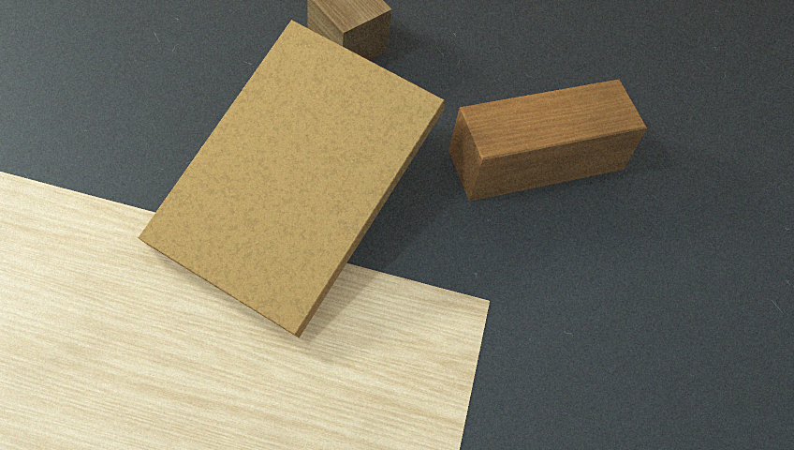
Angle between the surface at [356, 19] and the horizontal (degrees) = 0°
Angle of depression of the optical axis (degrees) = 58°
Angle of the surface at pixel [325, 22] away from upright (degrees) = 1°
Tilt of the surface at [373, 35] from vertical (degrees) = 0°
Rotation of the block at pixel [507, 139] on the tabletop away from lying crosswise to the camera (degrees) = 17°
